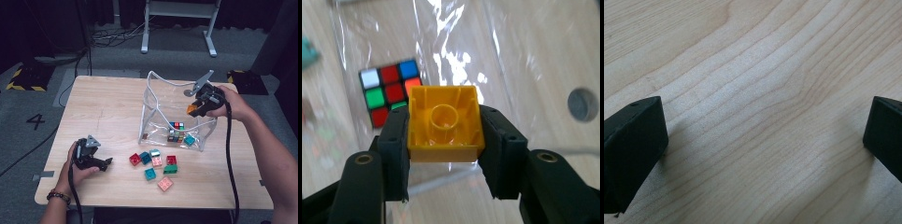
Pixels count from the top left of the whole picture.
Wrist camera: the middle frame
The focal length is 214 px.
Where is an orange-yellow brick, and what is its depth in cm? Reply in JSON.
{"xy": [443, 122], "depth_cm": 9.9}
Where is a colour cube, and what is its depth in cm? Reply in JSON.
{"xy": [391, 90], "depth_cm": 19.8}
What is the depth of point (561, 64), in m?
0.296
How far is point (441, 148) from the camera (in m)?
0.086
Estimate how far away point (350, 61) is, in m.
0.251
